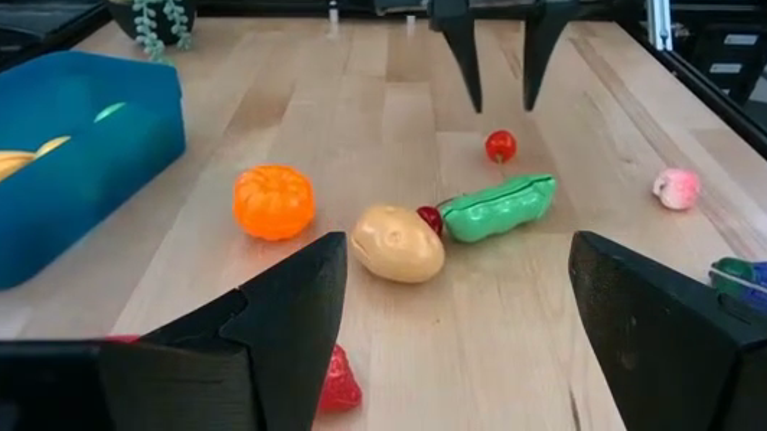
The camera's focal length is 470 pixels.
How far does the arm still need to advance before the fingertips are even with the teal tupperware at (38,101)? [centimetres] 27.4 cm or so.
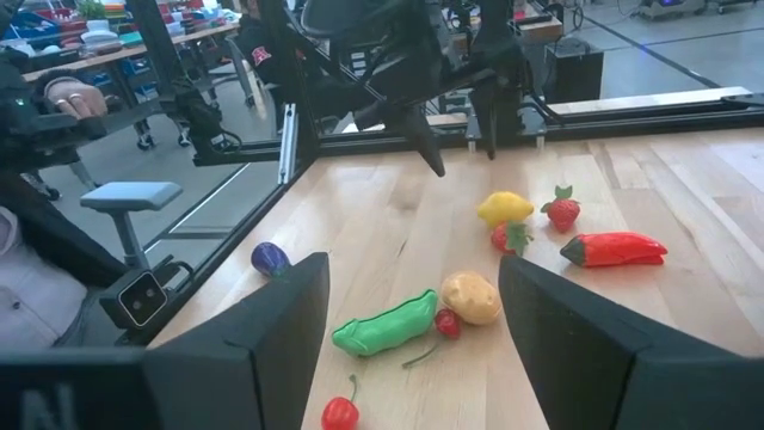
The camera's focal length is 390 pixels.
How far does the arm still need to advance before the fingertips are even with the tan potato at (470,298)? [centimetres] 17.7 cm or so.
